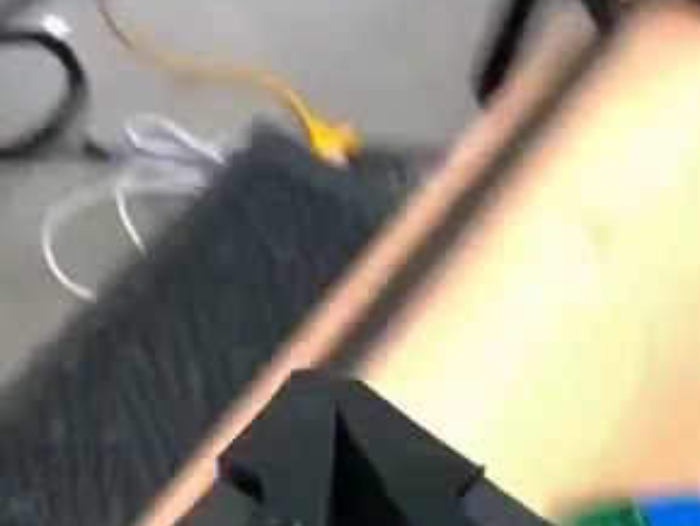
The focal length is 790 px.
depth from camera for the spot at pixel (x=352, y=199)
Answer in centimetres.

79 centimetres, roughly.

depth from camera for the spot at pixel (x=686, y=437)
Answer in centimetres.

40 centimetres, roughly.

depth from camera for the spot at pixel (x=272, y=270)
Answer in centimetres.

74 centimetres, roughly.

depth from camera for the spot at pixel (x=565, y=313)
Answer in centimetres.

43 centimetres, roughly.

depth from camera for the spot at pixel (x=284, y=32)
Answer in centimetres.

169 centimetres, roughly.

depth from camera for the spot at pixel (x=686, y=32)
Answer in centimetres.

56 centimetres, roughly.

